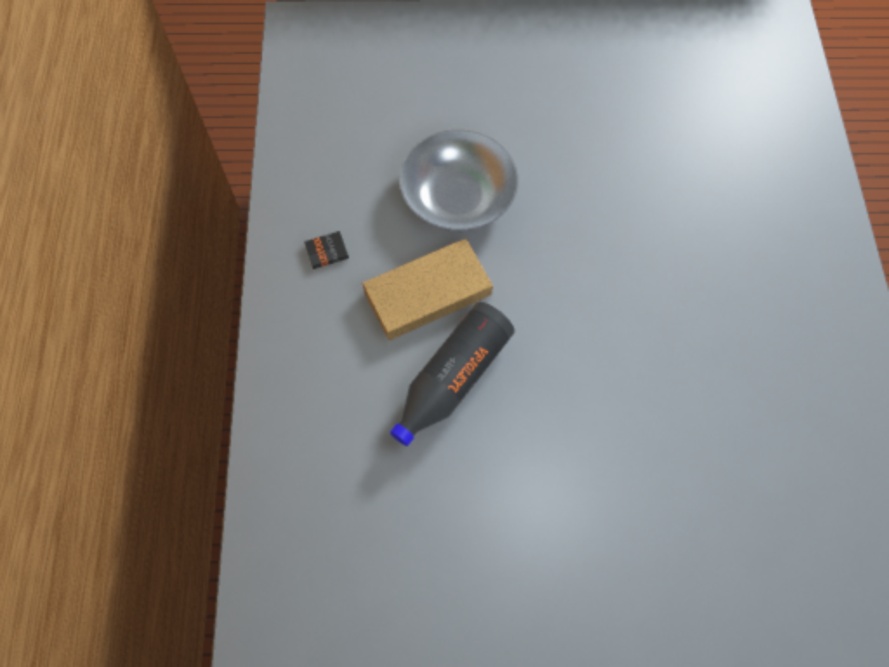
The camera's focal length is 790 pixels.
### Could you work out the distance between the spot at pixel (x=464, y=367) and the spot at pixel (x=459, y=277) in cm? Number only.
15

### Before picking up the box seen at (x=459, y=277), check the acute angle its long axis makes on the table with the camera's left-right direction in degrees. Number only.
26

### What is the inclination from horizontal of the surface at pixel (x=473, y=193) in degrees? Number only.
0

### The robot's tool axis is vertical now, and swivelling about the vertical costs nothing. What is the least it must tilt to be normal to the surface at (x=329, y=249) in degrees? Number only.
1

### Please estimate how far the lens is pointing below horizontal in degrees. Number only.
67

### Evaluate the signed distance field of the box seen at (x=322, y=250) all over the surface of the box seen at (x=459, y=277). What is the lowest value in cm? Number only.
6

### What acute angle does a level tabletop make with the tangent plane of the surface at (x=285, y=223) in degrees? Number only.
0

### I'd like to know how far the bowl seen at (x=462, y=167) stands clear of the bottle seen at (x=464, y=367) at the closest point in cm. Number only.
11

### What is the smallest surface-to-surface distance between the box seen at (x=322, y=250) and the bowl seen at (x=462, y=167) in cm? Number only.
11

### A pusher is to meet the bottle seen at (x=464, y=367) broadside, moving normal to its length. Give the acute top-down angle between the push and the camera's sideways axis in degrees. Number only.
35

